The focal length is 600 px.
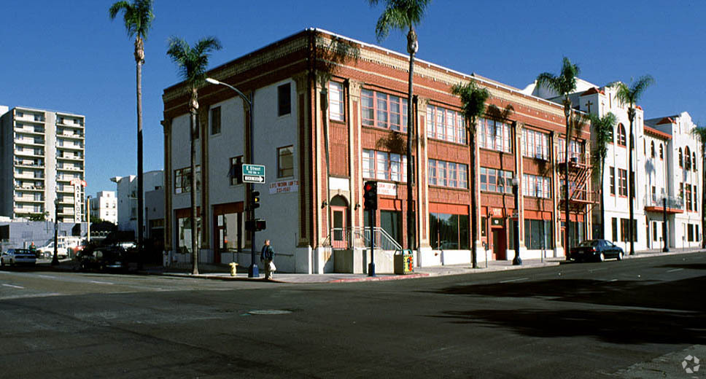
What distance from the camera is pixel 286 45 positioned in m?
32.1

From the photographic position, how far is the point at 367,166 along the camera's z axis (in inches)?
1326

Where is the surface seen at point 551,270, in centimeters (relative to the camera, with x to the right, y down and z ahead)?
(976, 401, 2980)

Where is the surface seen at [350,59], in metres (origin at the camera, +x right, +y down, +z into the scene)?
(-0.14, -7.07, 32.84)

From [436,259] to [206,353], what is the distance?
29765mm

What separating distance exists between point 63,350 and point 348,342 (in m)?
4.06

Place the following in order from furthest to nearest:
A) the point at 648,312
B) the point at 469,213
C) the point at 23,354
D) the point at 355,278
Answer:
the point at 469,213 > the point at 355,278 > the point at 648,312 > the point at 23,354

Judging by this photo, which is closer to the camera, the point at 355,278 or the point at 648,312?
the point at 648,312

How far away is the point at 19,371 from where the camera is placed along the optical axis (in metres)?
7.15

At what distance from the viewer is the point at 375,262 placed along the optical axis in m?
30.8

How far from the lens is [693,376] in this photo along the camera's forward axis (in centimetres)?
690

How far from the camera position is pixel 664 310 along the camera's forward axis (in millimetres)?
13742

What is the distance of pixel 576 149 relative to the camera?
5259 cm

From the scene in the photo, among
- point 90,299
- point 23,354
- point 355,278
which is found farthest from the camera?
point 355,278

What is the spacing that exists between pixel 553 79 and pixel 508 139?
532cm

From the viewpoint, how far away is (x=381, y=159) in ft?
113

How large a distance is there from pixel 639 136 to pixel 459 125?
104 ft

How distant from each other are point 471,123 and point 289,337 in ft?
97.5

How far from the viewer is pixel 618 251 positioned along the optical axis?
4172 cm

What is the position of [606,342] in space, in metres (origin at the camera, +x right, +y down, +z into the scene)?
(3.80, 2.29, 9.07)

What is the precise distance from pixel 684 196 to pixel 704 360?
237 feet

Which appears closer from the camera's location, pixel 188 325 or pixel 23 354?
pixel 23 354

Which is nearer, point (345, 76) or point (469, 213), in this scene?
point (345, 76)
